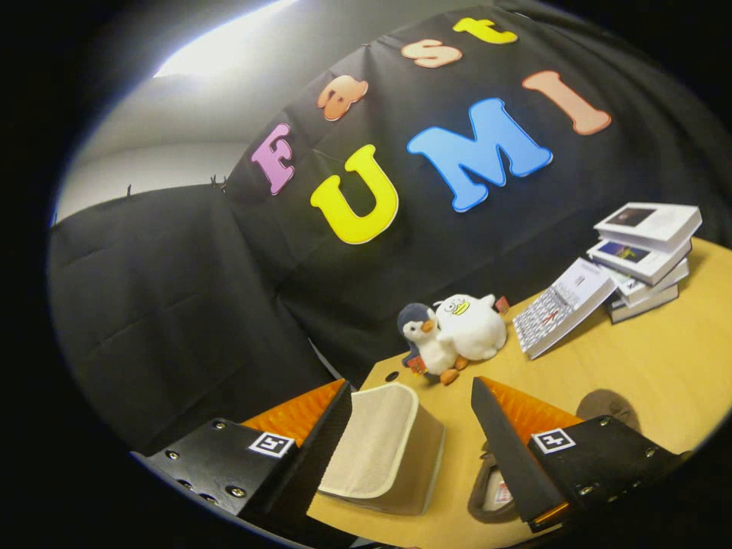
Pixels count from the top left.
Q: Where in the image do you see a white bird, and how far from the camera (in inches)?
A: <473, 324>, 21 inches
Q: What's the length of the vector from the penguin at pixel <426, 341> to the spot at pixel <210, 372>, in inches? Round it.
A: 31 inches
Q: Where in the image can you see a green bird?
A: I can't find the green bird in this picture.
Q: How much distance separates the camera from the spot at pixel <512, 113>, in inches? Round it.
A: 19 inches
